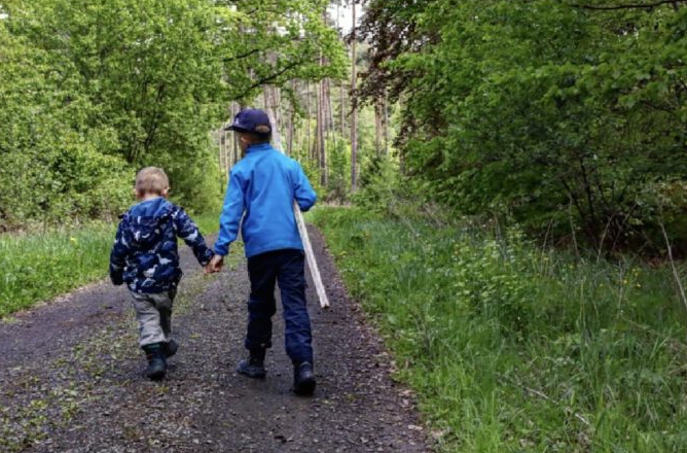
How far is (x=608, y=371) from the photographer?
3883 millimetres

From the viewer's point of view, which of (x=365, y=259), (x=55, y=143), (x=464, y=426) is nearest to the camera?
(x=464, y=426)

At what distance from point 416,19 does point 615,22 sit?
6275 millimetres

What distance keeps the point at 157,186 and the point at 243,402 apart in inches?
74.9

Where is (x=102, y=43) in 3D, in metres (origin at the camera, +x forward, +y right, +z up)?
(17.76, -7.07, 5.35)

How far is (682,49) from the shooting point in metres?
5.09

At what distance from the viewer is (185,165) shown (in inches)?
896

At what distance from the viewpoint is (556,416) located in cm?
342

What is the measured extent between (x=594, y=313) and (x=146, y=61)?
16824 millimetres

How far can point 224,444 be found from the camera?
137 inches

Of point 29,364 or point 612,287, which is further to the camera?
point 612,287

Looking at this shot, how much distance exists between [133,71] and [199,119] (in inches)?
113

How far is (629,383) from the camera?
144 inches

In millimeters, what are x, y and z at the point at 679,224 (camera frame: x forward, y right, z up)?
(9571, 5336, 25)

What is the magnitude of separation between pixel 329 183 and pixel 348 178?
184cm

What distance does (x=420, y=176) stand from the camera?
13557mm

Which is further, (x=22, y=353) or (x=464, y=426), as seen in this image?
(x=22, y=353)

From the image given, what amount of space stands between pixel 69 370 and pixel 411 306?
3205 millimetres

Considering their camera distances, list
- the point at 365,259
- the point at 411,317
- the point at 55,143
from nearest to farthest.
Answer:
the point at 411,317 < the point at 365,259 < the point at 55,143

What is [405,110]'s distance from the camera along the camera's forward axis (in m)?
14.6

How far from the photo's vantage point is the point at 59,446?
3.37 m

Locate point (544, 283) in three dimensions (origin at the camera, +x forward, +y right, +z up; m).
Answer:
(5.95, 1.98, -0.56)

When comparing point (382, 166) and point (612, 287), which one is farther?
point (382, 166)
